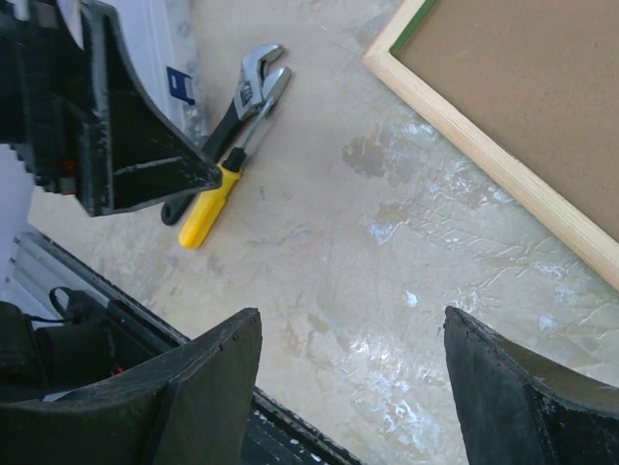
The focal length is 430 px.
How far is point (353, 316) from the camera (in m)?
0.281
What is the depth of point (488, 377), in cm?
9.8
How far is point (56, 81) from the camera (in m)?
0.199
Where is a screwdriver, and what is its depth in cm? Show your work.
Location: (212, 201)
Edge pixels: (185, 247), (270, 97)
Apparent size = sqrt((270 - 185)^2 + (247 - 97)^2) = 172 px
Actual size: about 14.2 cm
Distance from the camera = focal length * actual size / apparent size = 430 * 14.2 / 172 = 35.5 cm
